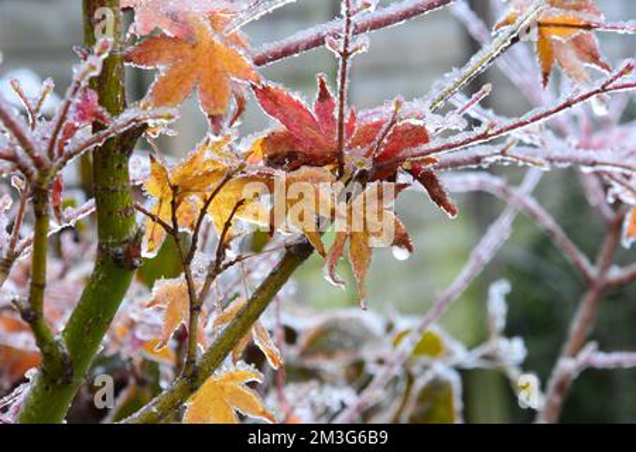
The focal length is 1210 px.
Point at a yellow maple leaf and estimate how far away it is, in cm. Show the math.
Position in the image: (197, 191)
Opposite edges: (151, 209), (257, 178)
Span in pixels = sqrt((257 - 151)^2 + (209 - 178)^2) = 110 px
Real span: about 3.8 cm
Distance from the camera = focal length * real span / span in pixels = 1210 * 3.8 / 110 = 41.8 cm
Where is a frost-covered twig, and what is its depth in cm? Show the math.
Position in the image: (443, 302)
Opposite edges: (346, 421), (539, 173)
Span in pixels = sqrt((539 - 346)^2 + (421 - 173)^2) = 314 px
Real span: about 17.4 cm
Distance from the camera = focal length * real span / span in pixels = 1210 * 17.4 / 314 = 67.1 cm
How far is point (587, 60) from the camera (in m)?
0.46
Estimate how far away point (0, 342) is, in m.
0.67
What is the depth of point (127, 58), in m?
0.40
